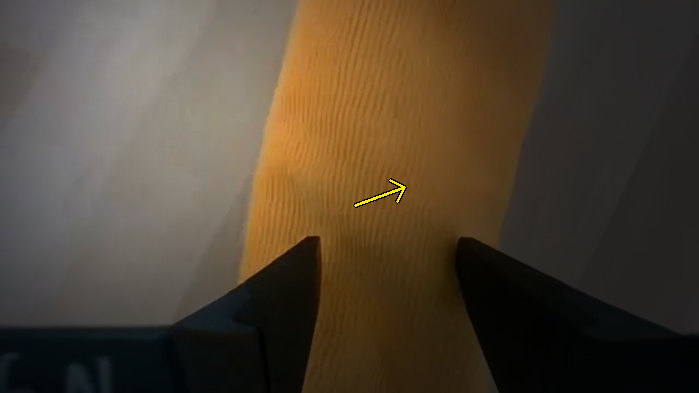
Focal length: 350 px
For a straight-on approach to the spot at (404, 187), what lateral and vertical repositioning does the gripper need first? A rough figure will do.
Right: 1 cm, then up: 2 cm.
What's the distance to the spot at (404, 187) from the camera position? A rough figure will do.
~11 cm.
